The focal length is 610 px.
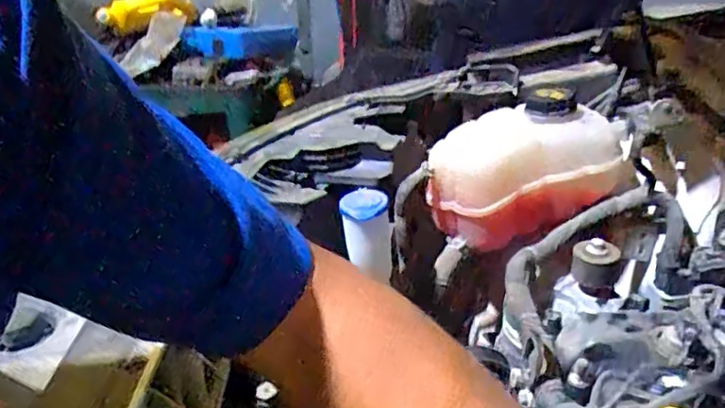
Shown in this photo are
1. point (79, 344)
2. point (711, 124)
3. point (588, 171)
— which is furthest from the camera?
point (588, 171)

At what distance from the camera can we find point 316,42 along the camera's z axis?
1.826m

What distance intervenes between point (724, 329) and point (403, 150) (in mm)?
385

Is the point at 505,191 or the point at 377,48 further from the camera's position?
the point at 377,48

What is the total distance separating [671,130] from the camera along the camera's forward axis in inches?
27.02

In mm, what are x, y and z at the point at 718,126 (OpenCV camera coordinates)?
(376, -82, 642)

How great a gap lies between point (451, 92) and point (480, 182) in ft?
0.597

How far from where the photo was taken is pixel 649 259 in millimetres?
734

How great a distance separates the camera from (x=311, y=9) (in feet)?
5.846

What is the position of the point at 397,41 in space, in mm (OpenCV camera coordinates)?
(97, -448, 1673)

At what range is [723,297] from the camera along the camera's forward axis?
24.82 inches

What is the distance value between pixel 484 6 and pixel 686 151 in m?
0.714

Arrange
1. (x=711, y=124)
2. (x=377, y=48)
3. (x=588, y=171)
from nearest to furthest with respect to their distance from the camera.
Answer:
(x=711, y=124), (x=588, y=171), (x=377, y=48)

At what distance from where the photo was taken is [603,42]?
0.831 m

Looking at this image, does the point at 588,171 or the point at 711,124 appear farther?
the point at 588,171

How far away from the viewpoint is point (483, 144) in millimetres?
761

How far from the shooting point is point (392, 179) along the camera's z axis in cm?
73.2

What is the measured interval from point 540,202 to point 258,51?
4.044 ft

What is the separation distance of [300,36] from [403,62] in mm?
339

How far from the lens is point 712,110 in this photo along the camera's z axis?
0.632 m

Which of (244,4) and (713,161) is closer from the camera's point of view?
(713,161)

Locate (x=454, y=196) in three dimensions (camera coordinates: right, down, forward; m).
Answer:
(0.113, -0.009, 0.749)

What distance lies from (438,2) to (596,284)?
38.59 inches
